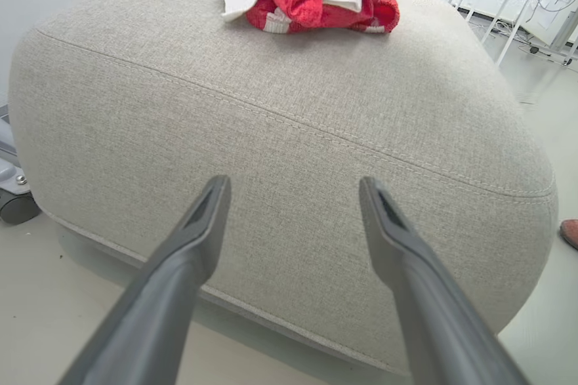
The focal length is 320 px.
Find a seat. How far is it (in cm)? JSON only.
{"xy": [272, 140], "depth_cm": 24.3}
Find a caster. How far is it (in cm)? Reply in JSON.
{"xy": [16, 208], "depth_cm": 46.2}
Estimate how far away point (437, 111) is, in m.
0.260
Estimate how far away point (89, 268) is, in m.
0.448
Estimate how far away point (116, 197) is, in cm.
30.3
